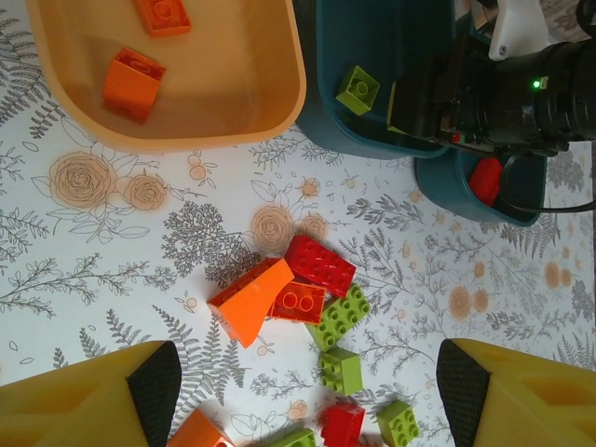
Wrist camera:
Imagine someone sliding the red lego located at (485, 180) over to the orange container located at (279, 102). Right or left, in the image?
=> Left.
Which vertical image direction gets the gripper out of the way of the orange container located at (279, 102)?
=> Down.
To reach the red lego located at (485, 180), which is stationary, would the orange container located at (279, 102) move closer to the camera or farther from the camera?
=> Farther.
